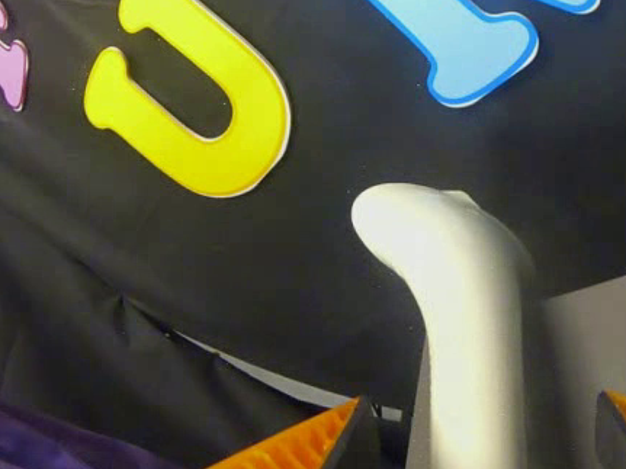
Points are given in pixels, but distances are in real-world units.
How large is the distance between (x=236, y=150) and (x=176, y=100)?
4.33 inches

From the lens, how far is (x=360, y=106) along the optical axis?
458 millimetres

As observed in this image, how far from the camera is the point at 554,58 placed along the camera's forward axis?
318 millimetres

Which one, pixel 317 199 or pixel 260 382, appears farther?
pixel 260 382

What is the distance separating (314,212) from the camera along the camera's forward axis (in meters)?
0.609

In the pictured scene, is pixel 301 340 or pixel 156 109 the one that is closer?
pixel 156 109

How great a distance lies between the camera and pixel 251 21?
43.2 centimetres

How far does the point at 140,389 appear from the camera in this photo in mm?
968

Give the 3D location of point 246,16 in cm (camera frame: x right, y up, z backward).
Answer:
(-8.3, 24.1, -43.1)

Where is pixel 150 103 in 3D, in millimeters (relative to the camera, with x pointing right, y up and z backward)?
(-231, 188, -598)

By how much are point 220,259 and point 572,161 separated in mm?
572

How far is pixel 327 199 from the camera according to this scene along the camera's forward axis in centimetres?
58.1

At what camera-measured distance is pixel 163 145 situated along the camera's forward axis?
64.4 centimetres

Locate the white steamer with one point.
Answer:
[469,388]

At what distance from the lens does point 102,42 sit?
55.9cm

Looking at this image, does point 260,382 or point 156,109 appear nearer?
point 156,109

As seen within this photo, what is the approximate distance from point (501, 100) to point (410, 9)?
0.122m

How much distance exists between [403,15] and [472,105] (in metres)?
0.113
